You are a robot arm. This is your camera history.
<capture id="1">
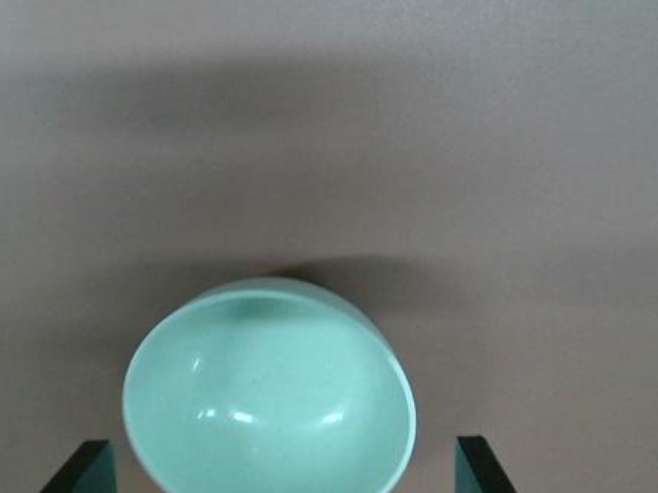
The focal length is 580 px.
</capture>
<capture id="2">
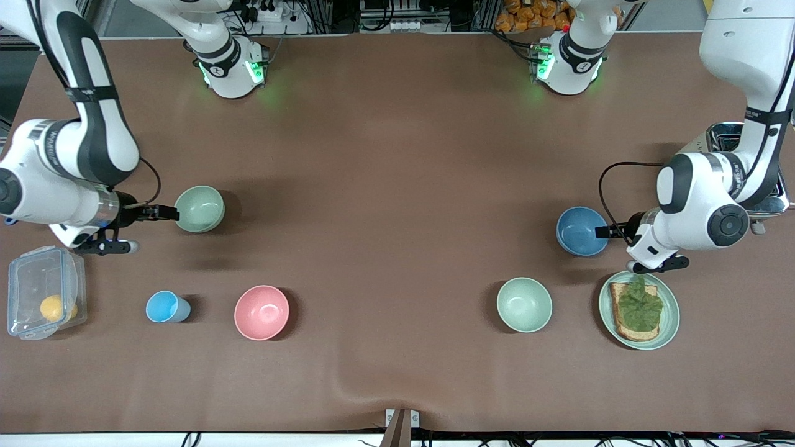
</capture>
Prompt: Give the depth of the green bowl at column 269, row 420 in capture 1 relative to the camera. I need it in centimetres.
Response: 31.6 centimeters

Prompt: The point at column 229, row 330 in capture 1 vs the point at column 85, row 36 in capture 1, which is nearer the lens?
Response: The point at column 85, row 36 in capture 1

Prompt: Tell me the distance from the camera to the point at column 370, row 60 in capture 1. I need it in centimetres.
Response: 25.4 centimeters

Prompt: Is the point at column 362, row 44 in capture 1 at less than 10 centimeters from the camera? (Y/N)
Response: N

